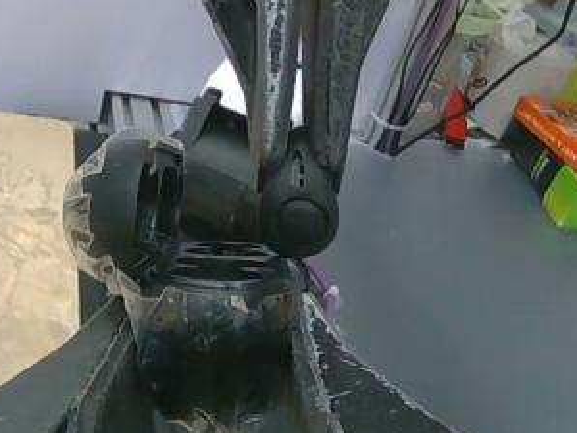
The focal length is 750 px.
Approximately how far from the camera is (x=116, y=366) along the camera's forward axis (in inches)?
3.94

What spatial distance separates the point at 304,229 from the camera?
0.142 meters

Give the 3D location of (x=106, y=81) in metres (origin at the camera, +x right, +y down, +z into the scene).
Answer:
(-0.182, -0.134, 0.736)

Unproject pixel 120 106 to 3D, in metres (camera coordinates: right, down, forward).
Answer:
(-0.169, -0.110, 0.741)

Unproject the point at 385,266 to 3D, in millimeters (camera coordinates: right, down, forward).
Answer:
(82, 42, 648)

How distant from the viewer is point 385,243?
0.678 m

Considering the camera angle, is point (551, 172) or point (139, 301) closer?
point (139, 301)

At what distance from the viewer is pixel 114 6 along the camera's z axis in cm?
69.4

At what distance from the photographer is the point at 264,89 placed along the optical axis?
0.141 metres

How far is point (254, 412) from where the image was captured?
0.121 metres

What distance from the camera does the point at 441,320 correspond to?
0.609m

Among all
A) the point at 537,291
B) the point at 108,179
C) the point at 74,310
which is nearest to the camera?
the point at 108,179

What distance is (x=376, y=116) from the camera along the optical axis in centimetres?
82.3

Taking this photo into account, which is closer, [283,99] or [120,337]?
[120,337]

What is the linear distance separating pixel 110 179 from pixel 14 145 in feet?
1.875

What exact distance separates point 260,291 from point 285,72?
43mm

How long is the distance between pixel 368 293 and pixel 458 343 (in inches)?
3.12

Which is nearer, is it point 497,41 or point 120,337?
point 120,337

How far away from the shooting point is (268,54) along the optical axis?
0.459 feet

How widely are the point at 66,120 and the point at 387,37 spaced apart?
34.0cm

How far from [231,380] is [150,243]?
25 mm

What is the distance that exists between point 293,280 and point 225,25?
71 millimetres

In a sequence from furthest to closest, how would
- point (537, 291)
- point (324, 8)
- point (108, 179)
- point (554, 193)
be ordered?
point (554, 193)
point (537, 291)
point (324, 8)
point (108, 179)
